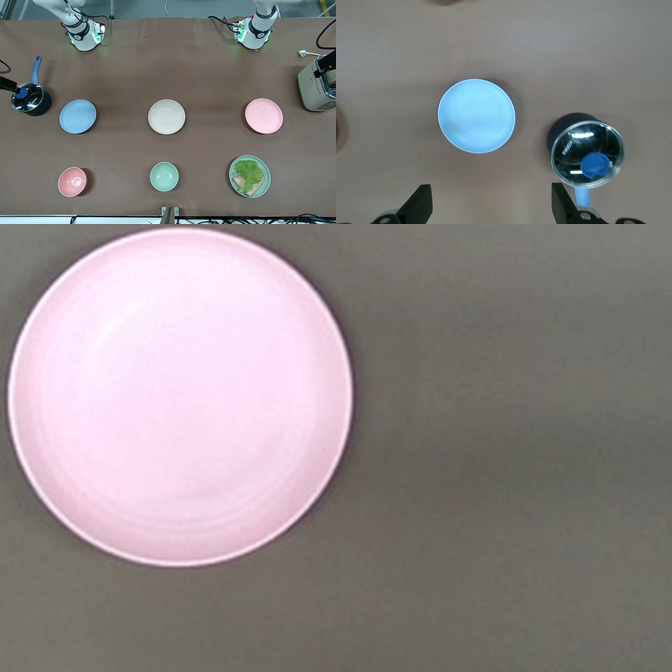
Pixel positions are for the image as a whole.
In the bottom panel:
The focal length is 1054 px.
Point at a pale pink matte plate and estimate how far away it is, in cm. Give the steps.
Pixel: (183, 396)
Edges: (59, 518), (300, 277)
Span in the image = sqrt((300 - 59)^2 + (518 - 277)^2) = 341 px
Physical span ≈ 20.3 cm
Depth = focal length * physical span / span in the image = 1054 * 20.3 / 341 = 62.7 cm
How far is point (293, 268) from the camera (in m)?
0.636
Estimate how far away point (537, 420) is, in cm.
66.6
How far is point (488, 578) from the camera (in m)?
0.677
